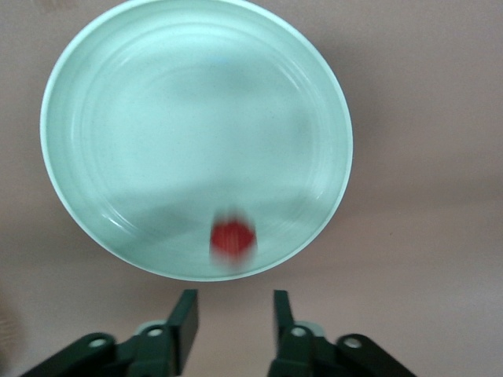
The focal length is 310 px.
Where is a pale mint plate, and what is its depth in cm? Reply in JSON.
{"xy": [191, 110], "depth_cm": 20.2}
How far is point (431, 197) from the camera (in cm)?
25.6
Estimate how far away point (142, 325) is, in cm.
30.0
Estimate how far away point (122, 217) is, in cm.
22.7
